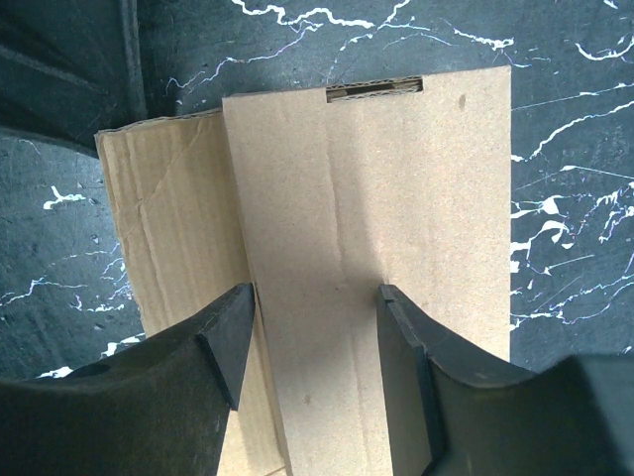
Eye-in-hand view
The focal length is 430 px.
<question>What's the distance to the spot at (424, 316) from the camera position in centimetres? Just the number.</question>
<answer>10.5</answer>
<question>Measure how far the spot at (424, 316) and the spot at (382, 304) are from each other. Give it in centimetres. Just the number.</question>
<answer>2.0</answer>
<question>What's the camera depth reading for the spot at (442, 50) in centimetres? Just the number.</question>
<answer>17.7</answer>
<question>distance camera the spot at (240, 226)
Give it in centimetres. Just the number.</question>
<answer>14.0</answer>
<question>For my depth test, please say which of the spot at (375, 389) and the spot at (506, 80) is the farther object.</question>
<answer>spot at (375, 389)</answer>
